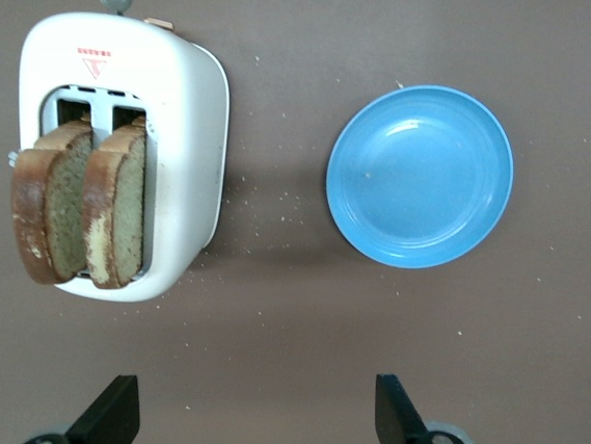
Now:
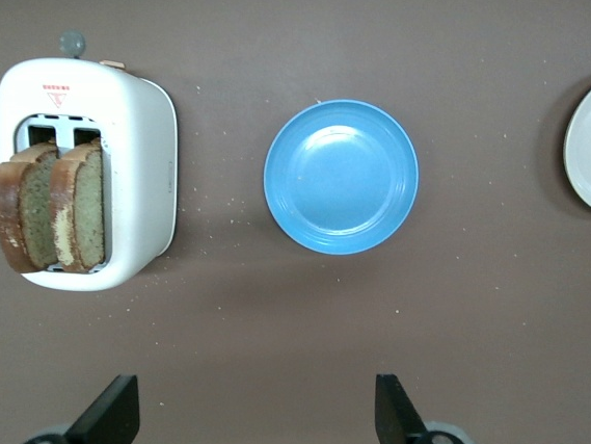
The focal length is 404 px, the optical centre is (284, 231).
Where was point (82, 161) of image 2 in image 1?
[125, 153]
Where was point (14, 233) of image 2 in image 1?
[37, 241]
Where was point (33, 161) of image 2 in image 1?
[63, 148]
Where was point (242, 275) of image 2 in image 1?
[289, 279]
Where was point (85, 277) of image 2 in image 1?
[119, 290]
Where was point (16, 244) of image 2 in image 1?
[39, 255]
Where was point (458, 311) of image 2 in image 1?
[530, 338]
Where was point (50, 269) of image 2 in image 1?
[77, 276]
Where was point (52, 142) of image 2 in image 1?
[85, 121]
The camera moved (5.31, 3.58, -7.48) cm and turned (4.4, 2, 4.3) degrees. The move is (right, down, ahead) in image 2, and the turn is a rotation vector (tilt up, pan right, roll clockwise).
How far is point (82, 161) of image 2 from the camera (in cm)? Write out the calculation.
Same point in image 1: (125, 153)
Lens distortion: small
Corrected for the turn = (125, 153) rotated by (-4.4, -2, -4.3) degrees = (106, 196)
Shift in y = 196 - 161 = 35 px
Pixels from centre = 196 - 231 = -35 px
Depth = (focal length × move down - pixels from centre × move ahead) / shift = (404 × 3.58 - (-35) × (-7.48)) / 35 = (1446.32 - 261.8) / 35 = 1184.52 / 35 = 33.8 cm
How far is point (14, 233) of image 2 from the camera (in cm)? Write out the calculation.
Same point in image 1: (37, 241)
Lens distortion: small
Corrected for the turn = (37, 241) rotated by (-4.4, -2, -4.3) degrees = (18, 292)
Shift in y = 292 - 233 = 59 px
Pixels from centre = 292 - 231 = 61 px
Depth = (focal length × move down - pixels from centre × move ahead) / shift = (404 × 3.58 - 61 × (-7.48)) / 59 = (1446.32 - (-456.28)) / 59 = 1902.6 / 59 = 32.2 cm
